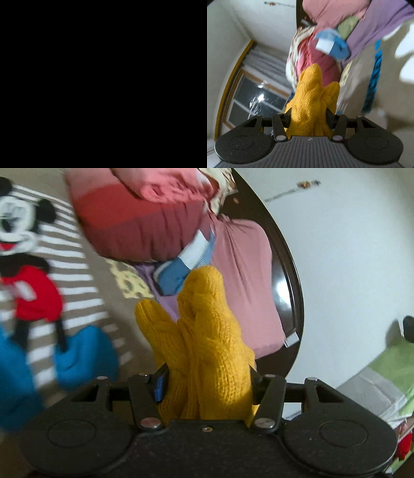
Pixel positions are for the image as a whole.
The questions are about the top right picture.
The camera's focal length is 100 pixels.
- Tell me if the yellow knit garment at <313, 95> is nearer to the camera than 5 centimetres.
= No
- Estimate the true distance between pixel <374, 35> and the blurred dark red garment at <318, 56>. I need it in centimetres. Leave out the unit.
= 29.0
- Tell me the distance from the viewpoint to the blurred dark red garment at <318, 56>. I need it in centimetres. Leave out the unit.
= 46.1
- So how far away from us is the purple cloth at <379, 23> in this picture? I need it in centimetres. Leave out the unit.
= 17.1
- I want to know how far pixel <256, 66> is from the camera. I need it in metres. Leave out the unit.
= 1.850
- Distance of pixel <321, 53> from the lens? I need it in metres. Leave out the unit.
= 0.445
